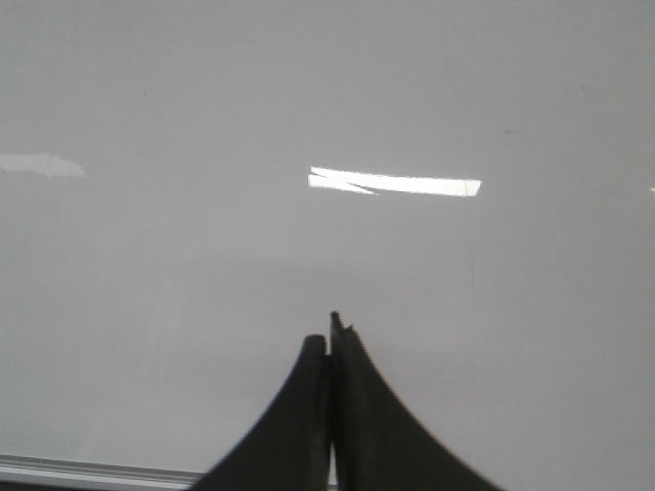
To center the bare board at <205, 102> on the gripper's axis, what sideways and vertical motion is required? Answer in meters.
To line the gripper up with the bare board at <205, 102> in its own frame, it should move 0.080 meters to the left and 0.036 meters up.

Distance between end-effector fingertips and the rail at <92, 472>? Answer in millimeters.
296 millimeters away.

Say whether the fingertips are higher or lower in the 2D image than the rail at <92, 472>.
In the 2D image, the fingertips appear higher than the rail at <92, 472>.

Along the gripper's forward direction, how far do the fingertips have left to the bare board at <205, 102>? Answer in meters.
Approximately 0.243 meters.

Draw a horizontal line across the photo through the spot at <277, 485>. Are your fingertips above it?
Yes.

